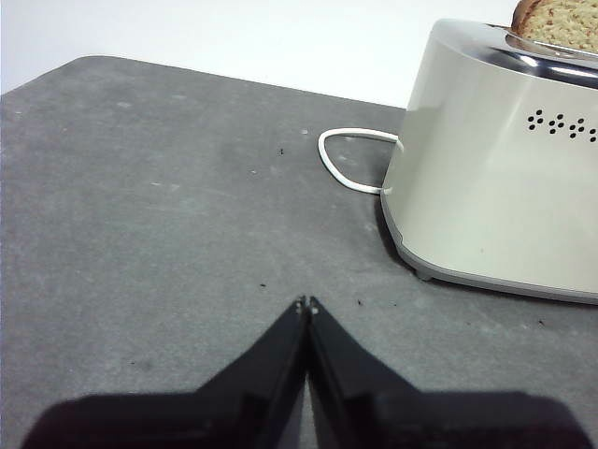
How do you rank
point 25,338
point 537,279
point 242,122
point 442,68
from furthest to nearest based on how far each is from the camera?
point 242,122
point 537,279
point 442,68
point 25,338

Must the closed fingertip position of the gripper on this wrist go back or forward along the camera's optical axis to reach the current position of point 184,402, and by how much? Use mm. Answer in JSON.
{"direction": "back", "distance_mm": 77}

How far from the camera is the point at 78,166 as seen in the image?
0.413 metres

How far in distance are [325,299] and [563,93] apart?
202 mm

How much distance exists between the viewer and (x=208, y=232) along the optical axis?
0.361 metres

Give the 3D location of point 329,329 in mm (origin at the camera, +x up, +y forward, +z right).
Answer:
(-26, 105, 6)

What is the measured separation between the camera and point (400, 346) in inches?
11.40

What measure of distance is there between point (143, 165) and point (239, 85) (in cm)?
33.4

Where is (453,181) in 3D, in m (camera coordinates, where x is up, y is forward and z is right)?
(0.030, 0.297, 0.103)

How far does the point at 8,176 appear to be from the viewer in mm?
381

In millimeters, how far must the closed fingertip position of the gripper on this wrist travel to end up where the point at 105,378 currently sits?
163

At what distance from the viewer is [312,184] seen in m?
0.462

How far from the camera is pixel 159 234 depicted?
348 mm

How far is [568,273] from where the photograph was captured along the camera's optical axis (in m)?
0.327

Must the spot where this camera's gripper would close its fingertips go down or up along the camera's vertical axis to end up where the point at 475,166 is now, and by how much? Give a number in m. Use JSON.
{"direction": "up", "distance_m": 0.066}

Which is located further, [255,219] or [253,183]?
[253,183]

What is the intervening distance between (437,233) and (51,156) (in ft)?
1.217

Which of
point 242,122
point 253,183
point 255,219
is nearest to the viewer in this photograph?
point 255,219

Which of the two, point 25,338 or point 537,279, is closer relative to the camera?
point 25,338

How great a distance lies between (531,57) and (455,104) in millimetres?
49

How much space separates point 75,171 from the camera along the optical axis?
0.404m

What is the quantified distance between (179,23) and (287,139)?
319 millimetres

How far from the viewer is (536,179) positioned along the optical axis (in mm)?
281

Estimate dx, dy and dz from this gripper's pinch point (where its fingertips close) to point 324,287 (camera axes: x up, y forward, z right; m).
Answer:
(-0.021, 0.194, 0.014)

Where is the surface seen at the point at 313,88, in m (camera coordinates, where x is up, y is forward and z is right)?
(0.244, 0.758, 0.013)

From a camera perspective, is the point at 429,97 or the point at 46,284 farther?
the point at 429,97

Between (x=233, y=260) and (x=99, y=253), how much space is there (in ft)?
0.321
